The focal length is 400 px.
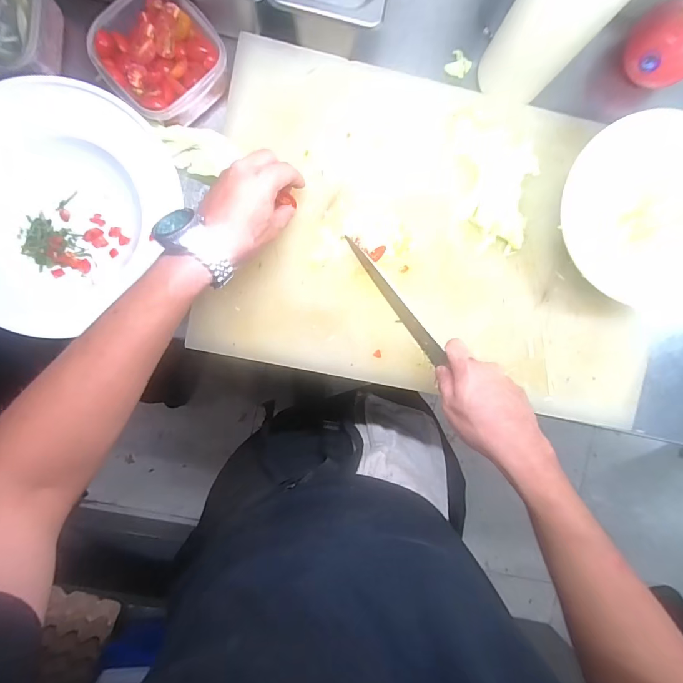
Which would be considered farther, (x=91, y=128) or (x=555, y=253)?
(x=555, y=253)

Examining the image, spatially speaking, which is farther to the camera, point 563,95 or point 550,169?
point 563,95

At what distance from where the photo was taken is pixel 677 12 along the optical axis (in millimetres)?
414

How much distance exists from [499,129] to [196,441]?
1290 mm

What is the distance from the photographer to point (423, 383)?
46.1 cm

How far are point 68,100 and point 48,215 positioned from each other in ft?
0.40

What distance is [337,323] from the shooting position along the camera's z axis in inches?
18.12

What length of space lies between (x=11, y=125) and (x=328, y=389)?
1.06 metres

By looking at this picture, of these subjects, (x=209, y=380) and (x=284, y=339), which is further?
(x=209, y=380)

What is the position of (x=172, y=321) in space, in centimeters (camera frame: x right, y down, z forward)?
(-14.3, -1.7, 33.5)

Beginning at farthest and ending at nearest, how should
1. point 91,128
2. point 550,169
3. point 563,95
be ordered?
1. point 563,95
2. point 550,169
3. point 91,128

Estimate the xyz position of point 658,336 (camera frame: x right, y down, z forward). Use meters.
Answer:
(0.395, -0.007, 0.492)

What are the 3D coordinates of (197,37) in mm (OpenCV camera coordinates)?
(-150, -317, 412)

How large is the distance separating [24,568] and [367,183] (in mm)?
439

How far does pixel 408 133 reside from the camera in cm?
44.7

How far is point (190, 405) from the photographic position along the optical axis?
1367mm

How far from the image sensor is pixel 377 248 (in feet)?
1.49

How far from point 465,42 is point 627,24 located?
19.7cm

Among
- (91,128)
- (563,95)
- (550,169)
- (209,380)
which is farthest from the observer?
(209,380)

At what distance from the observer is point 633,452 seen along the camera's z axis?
144.6cm

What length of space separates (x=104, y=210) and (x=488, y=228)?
17.17 inches

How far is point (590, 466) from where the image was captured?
146.7 cm

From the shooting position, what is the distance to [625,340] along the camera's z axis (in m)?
0.47
